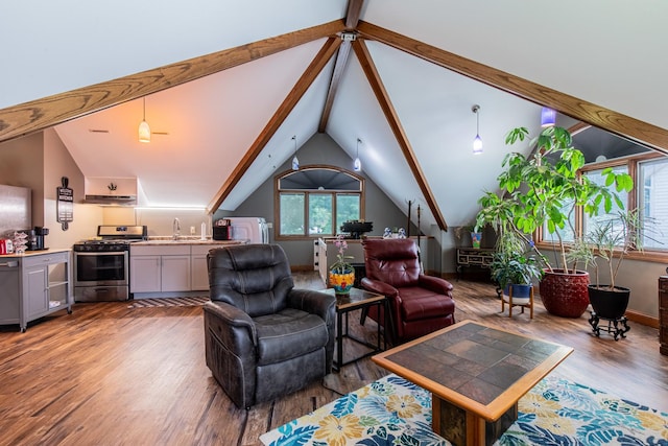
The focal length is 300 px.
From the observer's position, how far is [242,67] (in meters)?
3.46

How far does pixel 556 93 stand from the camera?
241 cm

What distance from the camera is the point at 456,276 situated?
21.1 ft

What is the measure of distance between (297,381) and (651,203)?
4646 millimetres

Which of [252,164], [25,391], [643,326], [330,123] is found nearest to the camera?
[25,391]

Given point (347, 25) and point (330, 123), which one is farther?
point (330, 123)

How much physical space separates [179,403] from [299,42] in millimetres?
3356

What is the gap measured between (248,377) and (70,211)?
4343 millimetres

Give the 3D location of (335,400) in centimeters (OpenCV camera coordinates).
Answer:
(1, 124, 212)

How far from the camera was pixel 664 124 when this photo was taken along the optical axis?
2055 millimetres

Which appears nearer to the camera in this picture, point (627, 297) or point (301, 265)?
point (627, 297)

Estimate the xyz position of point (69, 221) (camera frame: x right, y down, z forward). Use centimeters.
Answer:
(-392, -2, 449)

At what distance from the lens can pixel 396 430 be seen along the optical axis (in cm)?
183

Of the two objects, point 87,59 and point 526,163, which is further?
point 526,163

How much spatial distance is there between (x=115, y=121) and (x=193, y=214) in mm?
2126

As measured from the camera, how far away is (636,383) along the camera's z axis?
2324 millimetres

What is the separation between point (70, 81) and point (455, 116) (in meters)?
4.12

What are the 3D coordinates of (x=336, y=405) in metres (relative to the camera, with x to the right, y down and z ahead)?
(0.02, 1.24, 2.05)

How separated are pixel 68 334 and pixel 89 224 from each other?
7.39 feet

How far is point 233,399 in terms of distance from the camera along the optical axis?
2.06 meters

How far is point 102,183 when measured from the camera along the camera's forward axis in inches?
190

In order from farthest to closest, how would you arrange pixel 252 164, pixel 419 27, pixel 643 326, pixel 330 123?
pixel 330 123 > pixel 252 164 > pixel 643 326 > pixel 419 27

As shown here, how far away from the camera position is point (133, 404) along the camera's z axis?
2078 mm
